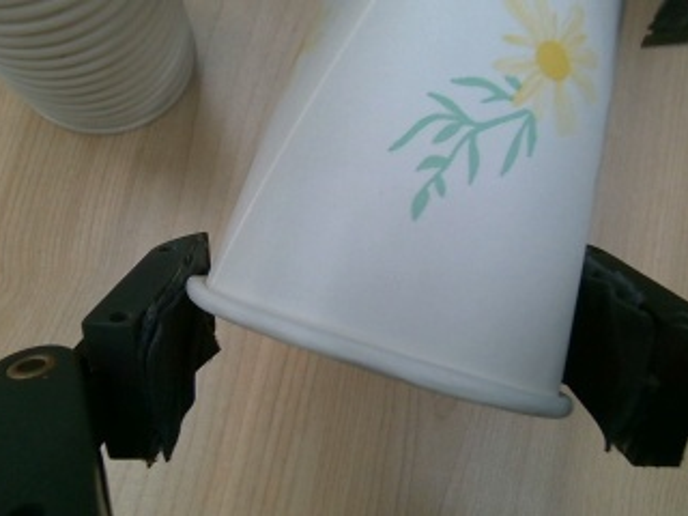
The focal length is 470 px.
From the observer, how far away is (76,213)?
0.571ft

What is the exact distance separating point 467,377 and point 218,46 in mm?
179

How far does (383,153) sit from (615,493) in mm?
188

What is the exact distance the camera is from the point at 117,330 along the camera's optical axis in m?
0.065

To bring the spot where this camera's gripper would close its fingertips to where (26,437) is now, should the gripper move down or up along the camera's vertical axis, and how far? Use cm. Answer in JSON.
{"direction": "down", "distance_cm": 1.9}

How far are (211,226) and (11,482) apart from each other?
0.139 m

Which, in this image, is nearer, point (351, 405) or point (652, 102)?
point (351, 405)

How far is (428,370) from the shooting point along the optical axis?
0.061m

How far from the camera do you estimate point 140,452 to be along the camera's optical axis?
0.237ft

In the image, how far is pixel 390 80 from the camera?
6.2 cm

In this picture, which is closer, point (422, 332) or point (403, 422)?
point (422, 332)

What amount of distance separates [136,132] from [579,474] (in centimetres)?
21.8

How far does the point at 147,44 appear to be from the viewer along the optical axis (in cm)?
14.9

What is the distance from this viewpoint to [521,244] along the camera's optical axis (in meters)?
0.065

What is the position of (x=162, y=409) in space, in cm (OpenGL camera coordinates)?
(-2.9, -2.4, -7.4)

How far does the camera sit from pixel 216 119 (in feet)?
0.610

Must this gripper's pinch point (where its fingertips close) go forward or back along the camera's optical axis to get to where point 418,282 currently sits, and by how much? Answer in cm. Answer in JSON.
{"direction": "back", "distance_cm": 5.0}

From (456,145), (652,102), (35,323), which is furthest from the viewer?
(652,102)

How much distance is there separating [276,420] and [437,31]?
14.7 centimetres

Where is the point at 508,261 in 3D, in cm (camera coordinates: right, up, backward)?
(2.2, 0.0, -6.4)

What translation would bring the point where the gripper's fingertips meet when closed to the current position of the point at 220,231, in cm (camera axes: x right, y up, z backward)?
(-5.3, 1.2, -6.8)

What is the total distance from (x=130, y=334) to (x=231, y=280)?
0.016m

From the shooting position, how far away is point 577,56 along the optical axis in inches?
2.56

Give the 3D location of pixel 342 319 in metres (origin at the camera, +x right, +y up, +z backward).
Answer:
(0.000, -0.008, -0.062)

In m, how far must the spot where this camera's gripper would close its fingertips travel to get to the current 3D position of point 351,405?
0.083

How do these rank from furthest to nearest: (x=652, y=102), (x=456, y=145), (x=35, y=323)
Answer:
(x=652, y=102) → (x=35, y=323) → (x=456, y=145)

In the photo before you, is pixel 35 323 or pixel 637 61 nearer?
pixel 35 323
